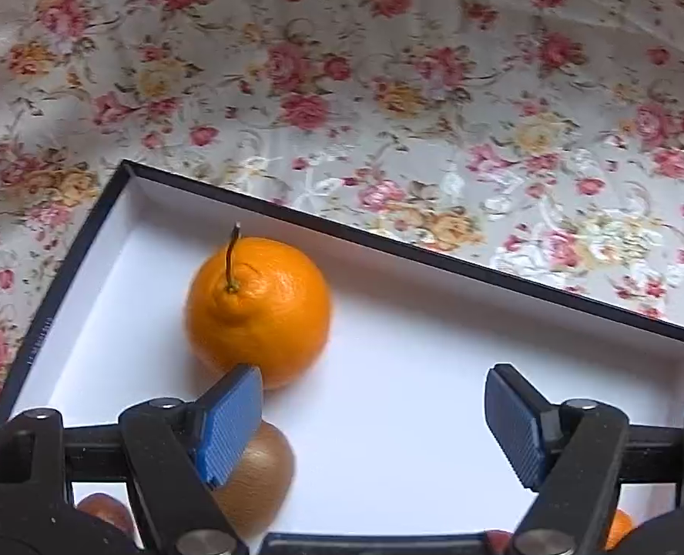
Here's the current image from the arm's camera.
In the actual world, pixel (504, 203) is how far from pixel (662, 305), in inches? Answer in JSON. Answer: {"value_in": 4.4}
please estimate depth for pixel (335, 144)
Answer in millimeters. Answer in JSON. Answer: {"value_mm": 347}
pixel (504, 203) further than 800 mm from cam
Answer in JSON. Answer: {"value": false}
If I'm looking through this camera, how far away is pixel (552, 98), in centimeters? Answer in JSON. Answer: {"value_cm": 32.9}
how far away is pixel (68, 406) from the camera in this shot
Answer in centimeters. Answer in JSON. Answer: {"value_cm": 28.4}
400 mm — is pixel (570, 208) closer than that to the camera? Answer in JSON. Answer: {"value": true}
